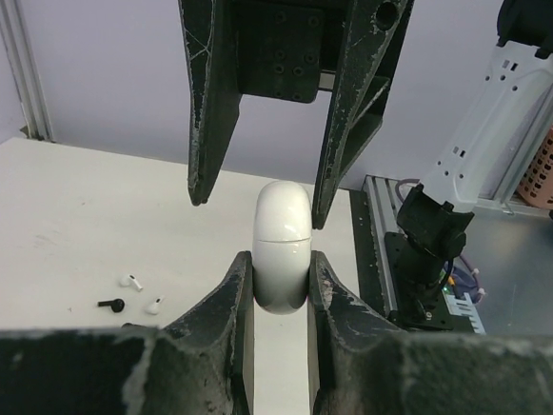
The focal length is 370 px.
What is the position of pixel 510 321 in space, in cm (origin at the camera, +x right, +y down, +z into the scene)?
(33.4, 16.3, 51.4)

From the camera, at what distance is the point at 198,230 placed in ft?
1.957

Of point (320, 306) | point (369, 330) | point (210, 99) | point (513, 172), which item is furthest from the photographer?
point (513, 172)

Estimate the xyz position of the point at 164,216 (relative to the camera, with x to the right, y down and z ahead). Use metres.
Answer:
(-0.184, 0.015, 0.616)

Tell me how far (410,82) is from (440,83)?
5.6cm

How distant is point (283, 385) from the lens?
1.312ft

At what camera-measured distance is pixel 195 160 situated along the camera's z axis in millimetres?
148

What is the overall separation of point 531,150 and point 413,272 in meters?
0.424

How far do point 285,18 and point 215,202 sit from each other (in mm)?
523

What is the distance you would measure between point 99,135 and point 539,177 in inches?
37.61

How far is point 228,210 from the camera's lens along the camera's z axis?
2.137 ft

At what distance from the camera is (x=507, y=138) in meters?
0.414

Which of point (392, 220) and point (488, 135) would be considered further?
point (392, 220)

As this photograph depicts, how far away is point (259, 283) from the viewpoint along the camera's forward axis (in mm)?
122

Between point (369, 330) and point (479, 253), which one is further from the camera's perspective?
point (479, 253)

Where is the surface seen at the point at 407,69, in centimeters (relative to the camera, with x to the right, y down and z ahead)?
(24.8, -26.2, 69.3)

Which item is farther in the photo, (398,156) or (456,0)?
(398,156)

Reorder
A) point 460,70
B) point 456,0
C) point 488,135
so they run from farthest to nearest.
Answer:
point 460,70, point 456,0, point 488,135

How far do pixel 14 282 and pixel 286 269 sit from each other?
1.607 ft

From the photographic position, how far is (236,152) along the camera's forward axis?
2.714 ft

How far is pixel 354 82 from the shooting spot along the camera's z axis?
0.134 m

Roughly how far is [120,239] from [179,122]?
1.097 ft

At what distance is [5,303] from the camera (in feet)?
1.458
